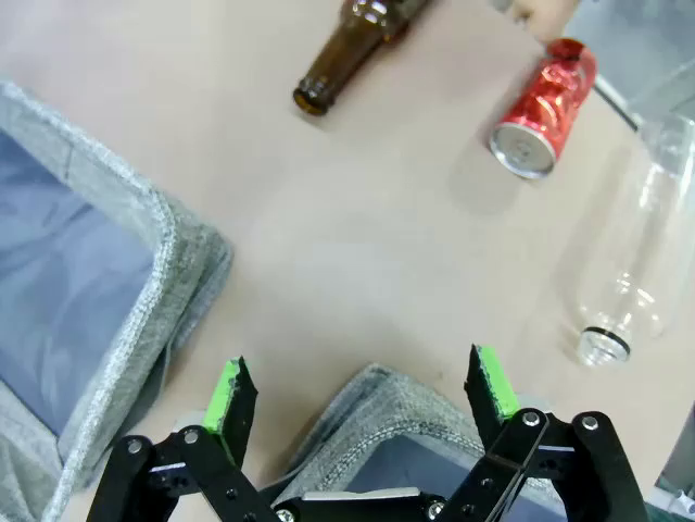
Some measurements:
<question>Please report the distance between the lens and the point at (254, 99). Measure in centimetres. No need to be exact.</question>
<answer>approx. 26 centimetres</answer>
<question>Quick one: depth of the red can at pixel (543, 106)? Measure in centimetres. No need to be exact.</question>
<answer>approx. 24 centimetres</answer>
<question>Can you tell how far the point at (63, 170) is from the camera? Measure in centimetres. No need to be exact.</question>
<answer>approx. 22 centimetres</answer>
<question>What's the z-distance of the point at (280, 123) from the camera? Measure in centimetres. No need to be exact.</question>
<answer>approx. 26 centimetres</answer>
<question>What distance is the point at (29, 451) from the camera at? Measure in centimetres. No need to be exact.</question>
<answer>approx. 20 centimetres</answer>
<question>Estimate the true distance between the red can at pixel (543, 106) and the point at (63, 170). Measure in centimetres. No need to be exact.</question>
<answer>approx. 34 centimetres</answer>
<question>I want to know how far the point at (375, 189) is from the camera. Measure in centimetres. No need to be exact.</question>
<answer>approx. 26 centimetres</answer>
